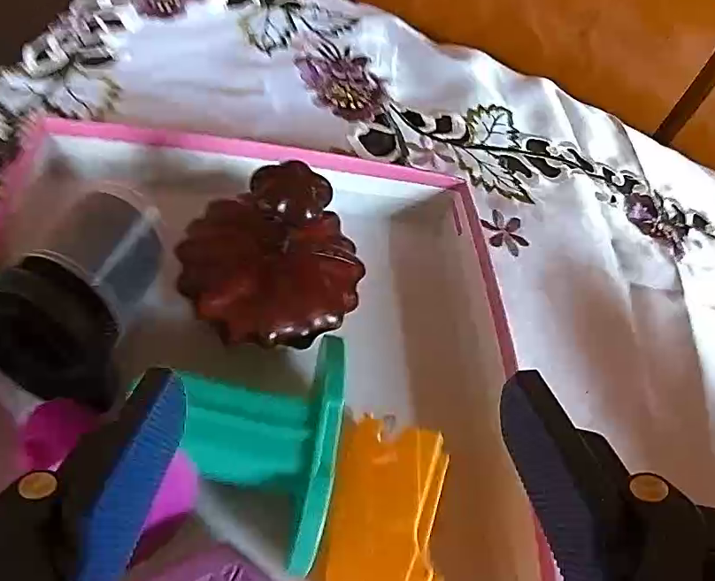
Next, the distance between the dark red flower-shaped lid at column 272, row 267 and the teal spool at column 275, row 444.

0.059m

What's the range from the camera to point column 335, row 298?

0.182m

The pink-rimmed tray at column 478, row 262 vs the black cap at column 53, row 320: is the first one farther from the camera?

yes

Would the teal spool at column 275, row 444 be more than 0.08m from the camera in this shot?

yes

